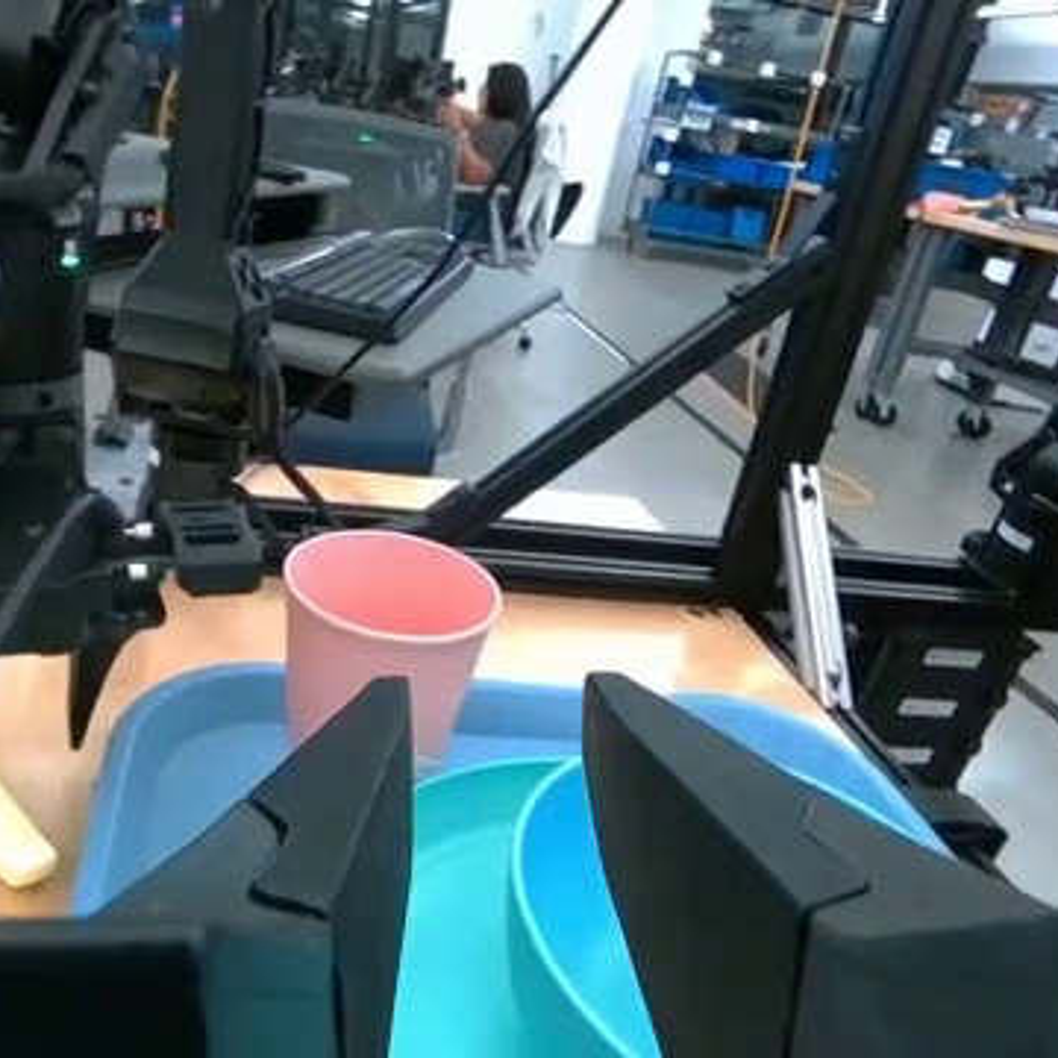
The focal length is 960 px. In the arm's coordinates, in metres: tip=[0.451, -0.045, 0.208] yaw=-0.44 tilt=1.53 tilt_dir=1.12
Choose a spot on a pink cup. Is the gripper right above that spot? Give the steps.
Pink cup: pixel (398, 603)
Where the gripper would land: below the picture
Error right in the picture ≈ 0.006 m
Error up in the picture ≈ 0.249 m
Picture right, in the arm's axes = (cos(yaw), sin(yaw)) = (cos(-0.44), sin(-0.44)) = (0.905, -0.426)
Picture up, in the arm's axes = (-sin(yaw), cos(yaw)) = (0.426, 0.905)
Move = error right * picture right + error up * picture up = 0.006 * (0.905, -0.426) + 0.249 * (0.426, 0.905) = (0.112, 0.223) m
Goal = tip + move = (0.451, -0.045) + (0.112, 0.223) = (0.563, 0.178) m
Length of the move = sqrt(0.112^2 + 0.223^2) = 0.250 m
Lined up (within 0.02 m)? 0.250 >= 0.02, so no
